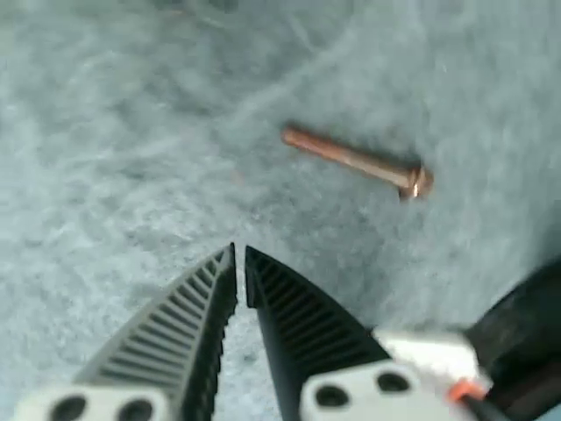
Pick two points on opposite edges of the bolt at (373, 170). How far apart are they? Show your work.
Physical size: about 6.9 cm
Endpoints: (301, 149), (430, 188)
Size in pixels = sqrt((430 - 301)^2 + (188 - 149)^2) = 135 px
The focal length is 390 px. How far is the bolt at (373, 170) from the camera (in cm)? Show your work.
Depth = focal length * physical size / size in pixels = 390 * 6.9 / 135 = 19.9 cm
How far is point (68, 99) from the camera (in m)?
0.188
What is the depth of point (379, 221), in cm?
21.4
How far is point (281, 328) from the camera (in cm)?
9.6
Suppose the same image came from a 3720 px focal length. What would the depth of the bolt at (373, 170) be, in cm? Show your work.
Depth = focal length * physical size / size in pixels = 3720 * 6.9 / 135 = 190.1 cm
